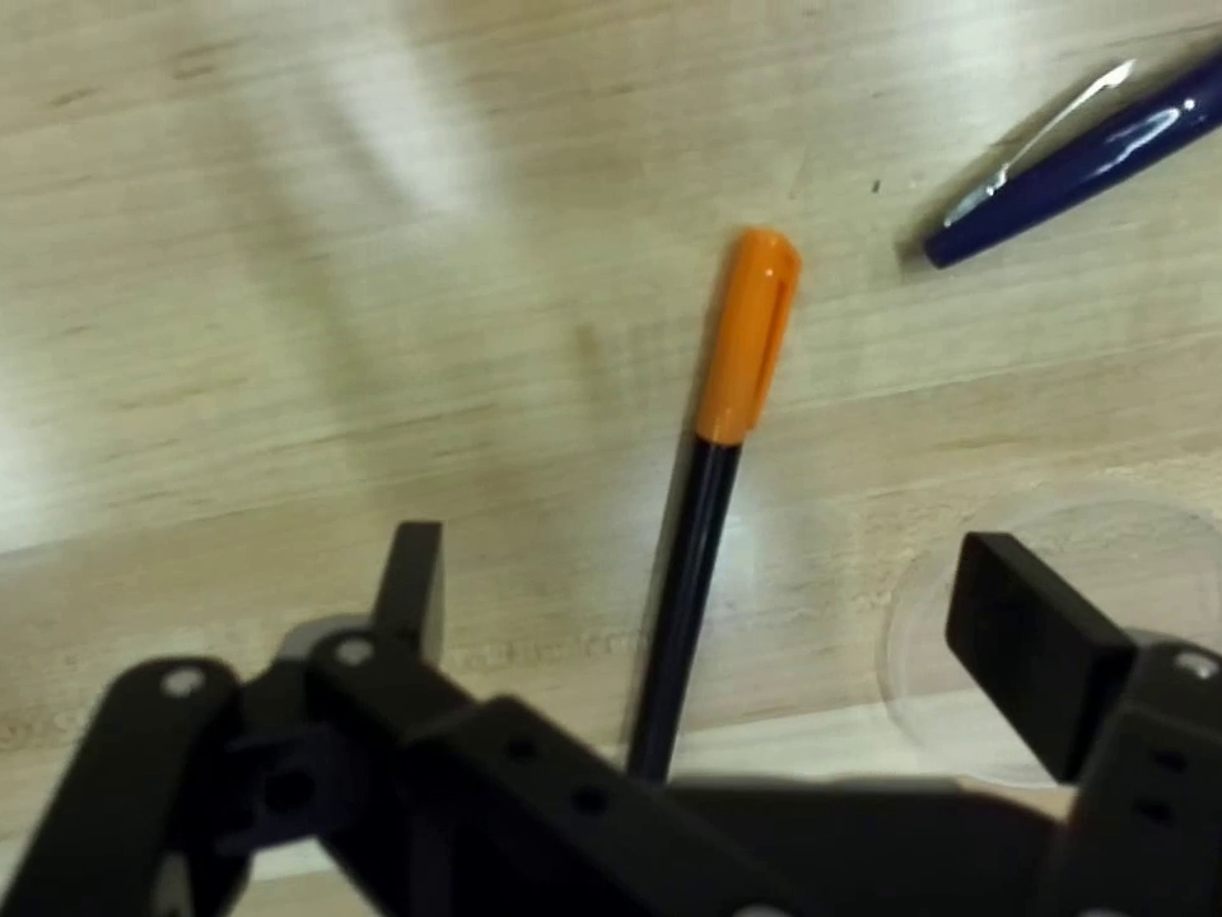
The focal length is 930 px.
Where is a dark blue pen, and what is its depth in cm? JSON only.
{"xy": [1101, 153], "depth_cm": 16.2}
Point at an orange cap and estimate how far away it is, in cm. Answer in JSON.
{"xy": [752, 339], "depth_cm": 17.8}
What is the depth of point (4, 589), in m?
0.207
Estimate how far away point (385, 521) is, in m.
0.201
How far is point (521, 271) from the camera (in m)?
0.180
